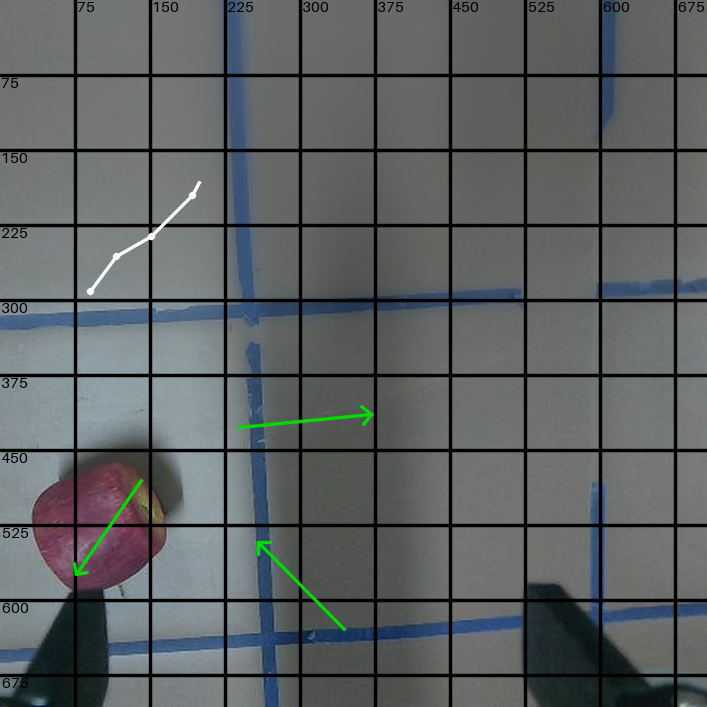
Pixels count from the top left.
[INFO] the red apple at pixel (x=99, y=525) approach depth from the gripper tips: 25.6 cm
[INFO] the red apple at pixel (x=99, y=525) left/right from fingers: 11.1 cm left
